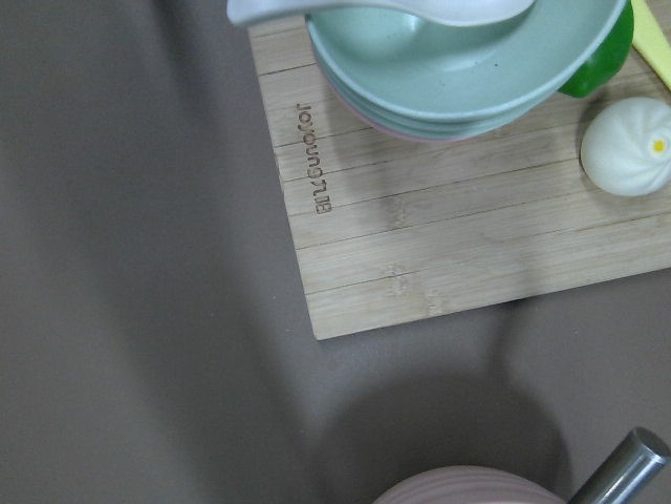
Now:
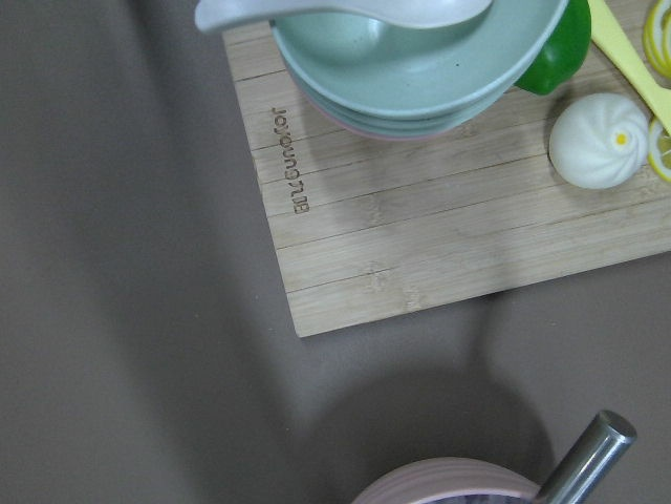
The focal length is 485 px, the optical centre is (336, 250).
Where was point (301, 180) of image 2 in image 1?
[324, 178]
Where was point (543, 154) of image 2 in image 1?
[574, 159]
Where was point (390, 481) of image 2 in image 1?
[408, 489]
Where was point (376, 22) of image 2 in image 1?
[413, 18]
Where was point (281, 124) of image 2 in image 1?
[305, 121]
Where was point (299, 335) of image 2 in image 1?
[317, 337]
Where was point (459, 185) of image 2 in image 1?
[487, 188]
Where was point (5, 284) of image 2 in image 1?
[18, 277]
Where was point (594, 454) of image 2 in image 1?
[626, 472]
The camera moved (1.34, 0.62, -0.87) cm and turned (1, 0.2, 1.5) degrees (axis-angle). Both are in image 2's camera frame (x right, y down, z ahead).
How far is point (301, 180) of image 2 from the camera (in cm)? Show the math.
Same point in image 1: (324, 178)
Lens distortion: small
Without the rotation = (324, 178) rotated by (-1, -0.2, -1.5) degrees = (321, 187)
Shift in x = 321 - 301 = 20 px
Pixels from centre = 321 - 336 = -15 px
Depth = (focal length × move right - pixels from centre × move ahead) / shift = (485 × 1.34 - (-15) × (-0.87)) / 20 = (649.9 - 13.05) / 20 = 636.85 / 20 = 31.8 cm
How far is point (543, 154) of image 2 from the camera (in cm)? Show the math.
Same point in image 1: (574, 159)
Lens distortion: small
Without the rotation = (574, 159) rotated by (-1, -0.2, -1.5) degrees = (569, 162)
Shift in x = 569 - 543 = 26 px
Pixels from centre = 569 - 336 = 233 px
Depth = (focal length × move right - pixels from centre × move ahead) / shift = (485 × 1.34 - 233 × (-0.87)) / 26 = (649.9 - (-202.71)) / 26 = 852.61 / 26 = 32.8 cm
